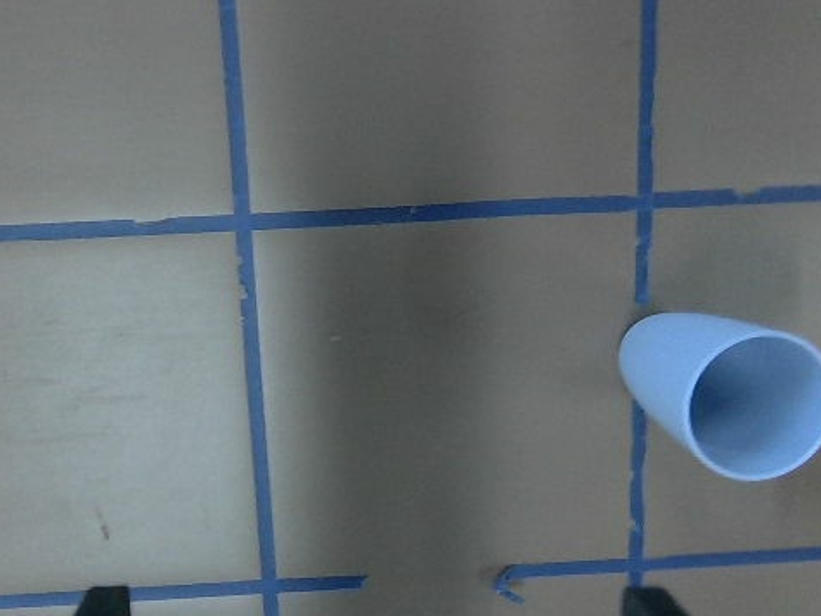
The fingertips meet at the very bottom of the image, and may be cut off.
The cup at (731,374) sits 0.470 metres from the camera.
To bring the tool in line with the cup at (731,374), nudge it right.
